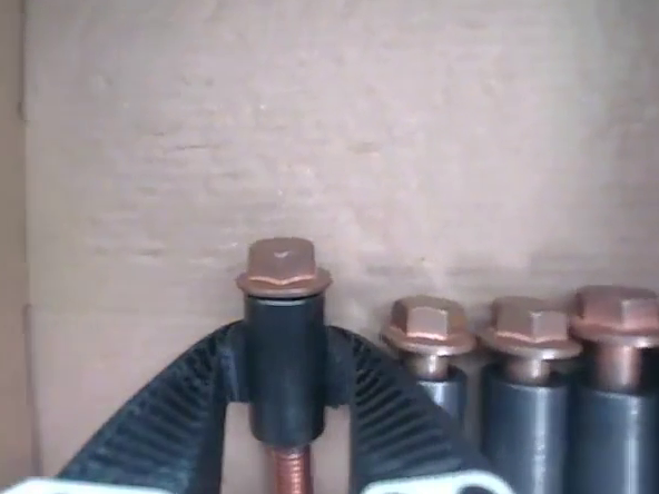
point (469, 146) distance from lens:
12.4 centimetres
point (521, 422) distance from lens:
11.5 centimetres
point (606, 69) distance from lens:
11.7 centimetres
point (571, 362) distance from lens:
11.9 centimetres
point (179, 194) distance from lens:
13.8 centimetres
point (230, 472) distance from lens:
14.1 centimetres
